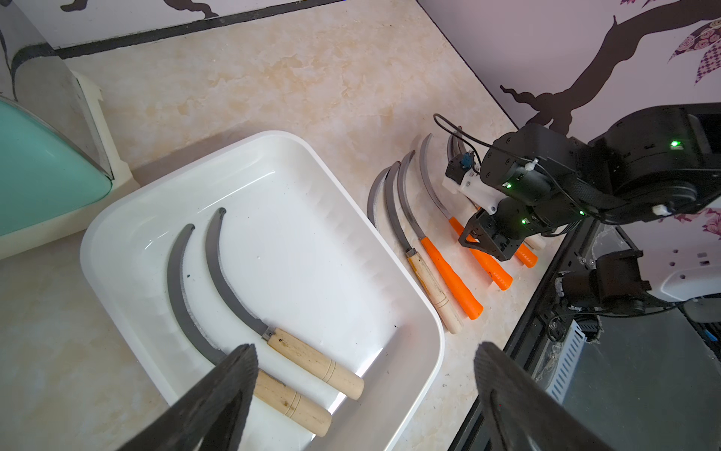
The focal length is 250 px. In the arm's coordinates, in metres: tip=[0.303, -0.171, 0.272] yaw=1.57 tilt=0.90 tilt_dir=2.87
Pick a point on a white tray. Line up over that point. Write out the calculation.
White tray: pixel (429, 331)
Going straight down, the gripper lands at: (298, 335)
Offset right in the picture ≈ 0.160 m
Offset up in the picture ≈ 0.004 m
Picture right, in the arm's axes = (cos(yaw), sin(yaw)) = (cos(1.57), sin(1.57)) = (0.001, 1.000)
Picture up, in the arm's axes = (-sin(yaw), cos(yaw)) = (-1.000, 0.001)
Move = offset right × picture right + offset up × picture up = 0.160 × (0.001, 1.000) + 0.004 × (-1.000, 0.001) = (-0.004, 0.160) m
Goal = tip + move = (0.303, -0.171) + (-0.004, 0.160) = (0.299, -0.011) m
Length of the move = √((-0.004)² + 0.160²) = 0.160 m
Already lined up (within 0.02 m)? 0.160 ≥ 0.02, so no
